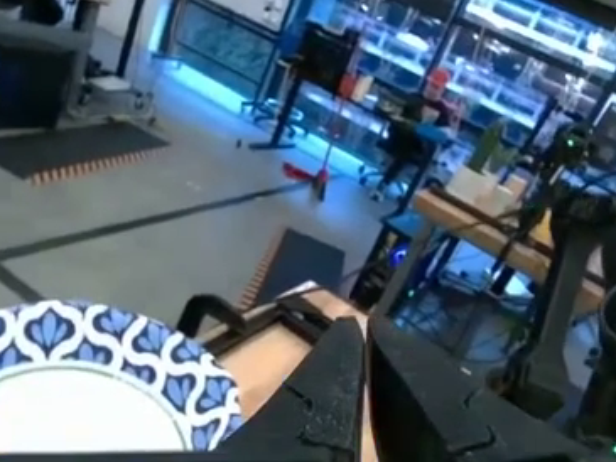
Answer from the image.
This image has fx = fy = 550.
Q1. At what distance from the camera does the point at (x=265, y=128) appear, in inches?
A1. 208.7

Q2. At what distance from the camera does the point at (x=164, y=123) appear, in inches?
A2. 175.8

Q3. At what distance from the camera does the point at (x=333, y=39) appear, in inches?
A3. 177.0

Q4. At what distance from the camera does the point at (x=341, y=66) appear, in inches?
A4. 176.6

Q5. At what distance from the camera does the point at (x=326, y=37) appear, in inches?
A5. 177.7

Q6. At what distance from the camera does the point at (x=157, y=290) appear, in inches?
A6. 93.5

